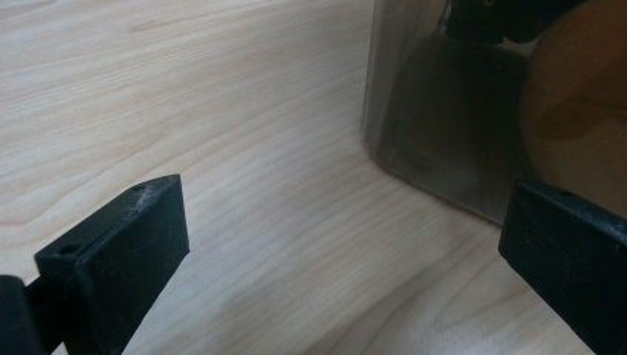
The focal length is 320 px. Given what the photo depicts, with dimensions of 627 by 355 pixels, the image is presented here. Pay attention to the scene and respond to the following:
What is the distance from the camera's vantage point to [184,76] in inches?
7.08

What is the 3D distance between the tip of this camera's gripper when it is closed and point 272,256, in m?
0.039

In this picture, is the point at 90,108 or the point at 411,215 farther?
the point at 90,108

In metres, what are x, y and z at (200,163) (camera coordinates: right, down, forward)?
(-0.053, -0.007, 0.151)

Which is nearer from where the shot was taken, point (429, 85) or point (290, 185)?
point (429, 85)

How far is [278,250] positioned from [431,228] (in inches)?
2.58

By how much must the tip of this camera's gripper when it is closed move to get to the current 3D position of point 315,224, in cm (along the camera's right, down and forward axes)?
(-0.9, 1.2, 2.4)

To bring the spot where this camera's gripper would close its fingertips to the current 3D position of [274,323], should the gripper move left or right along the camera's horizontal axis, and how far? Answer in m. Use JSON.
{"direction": "left", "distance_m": 0.024}

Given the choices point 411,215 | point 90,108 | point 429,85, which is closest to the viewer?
point 429,85

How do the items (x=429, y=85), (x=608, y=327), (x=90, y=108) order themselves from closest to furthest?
1. (x=608, y=327)
2. (x=429, y=85)
3. (x=90, y=108)

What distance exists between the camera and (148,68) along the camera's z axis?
0.182 m

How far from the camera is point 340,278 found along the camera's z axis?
4.97 inches

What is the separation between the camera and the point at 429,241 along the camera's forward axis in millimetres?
135

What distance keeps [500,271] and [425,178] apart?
48 millimetres

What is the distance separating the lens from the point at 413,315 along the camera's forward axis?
12.0 centimetres

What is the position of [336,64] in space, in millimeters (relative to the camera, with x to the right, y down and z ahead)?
(13, -67, 189)

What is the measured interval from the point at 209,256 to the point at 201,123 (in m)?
0.070

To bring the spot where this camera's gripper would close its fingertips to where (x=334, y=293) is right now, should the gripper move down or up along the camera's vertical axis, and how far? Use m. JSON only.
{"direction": "down", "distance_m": 0.037}

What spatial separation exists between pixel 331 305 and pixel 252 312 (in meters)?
0.030

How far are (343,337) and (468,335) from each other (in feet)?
0.150

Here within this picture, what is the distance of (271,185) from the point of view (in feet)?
0.480

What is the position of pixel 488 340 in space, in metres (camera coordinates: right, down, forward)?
(0.064, 0.059, 0.116)

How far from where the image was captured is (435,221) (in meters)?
0.140

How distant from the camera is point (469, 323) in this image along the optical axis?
0.390 feet

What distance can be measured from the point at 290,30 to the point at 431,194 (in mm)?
135

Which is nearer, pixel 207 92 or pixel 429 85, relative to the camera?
pixel 429 85

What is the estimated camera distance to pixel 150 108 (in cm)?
16.7
